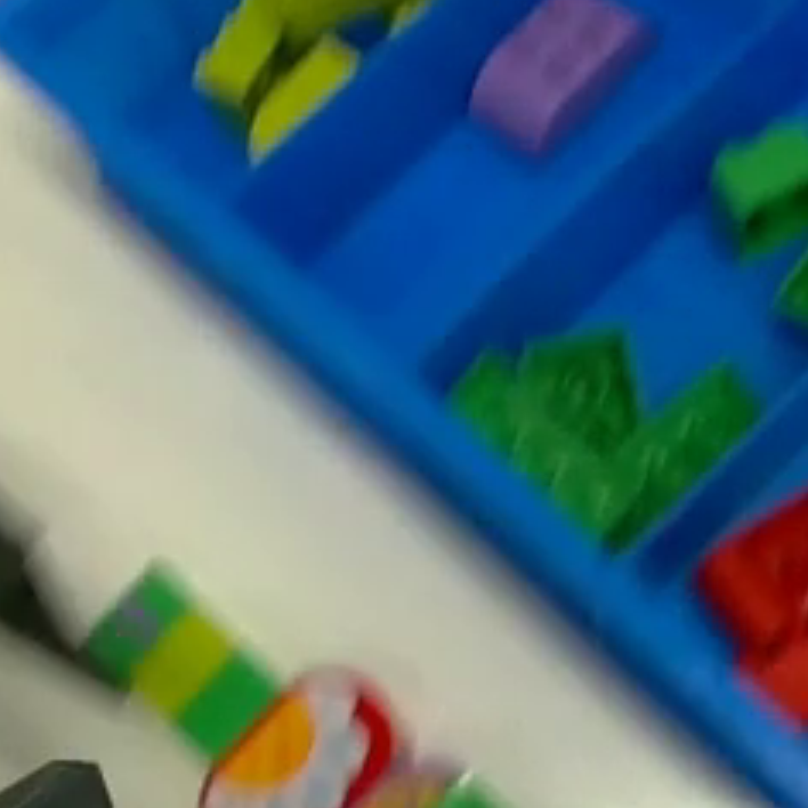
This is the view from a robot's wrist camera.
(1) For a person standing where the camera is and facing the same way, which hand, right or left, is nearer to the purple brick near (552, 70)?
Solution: Right.
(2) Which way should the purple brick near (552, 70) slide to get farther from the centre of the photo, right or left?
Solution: Right.
